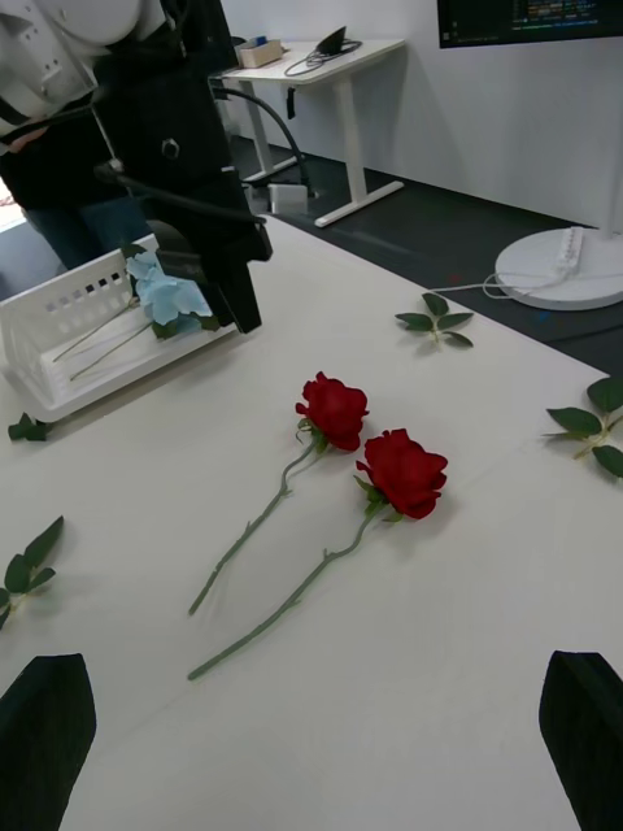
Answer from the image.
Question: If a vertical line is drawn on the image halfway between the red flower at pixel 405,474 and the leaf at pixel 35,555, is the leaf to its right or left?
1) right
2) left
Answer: 2

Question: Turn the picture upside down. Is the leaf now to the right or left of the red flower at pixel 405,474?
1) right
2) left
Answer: 1

